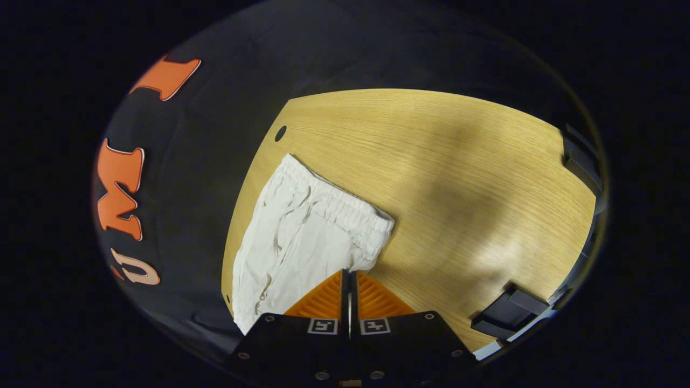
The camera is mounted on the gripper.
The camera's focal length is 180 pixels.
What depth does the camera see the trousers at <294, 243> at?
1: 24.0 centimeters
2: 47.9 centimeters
1
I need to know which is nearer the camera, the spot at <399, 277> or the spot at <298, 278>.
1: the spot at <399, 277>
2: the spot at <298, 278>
1
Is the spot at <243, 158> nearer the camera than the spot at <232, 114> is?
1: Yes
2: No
2
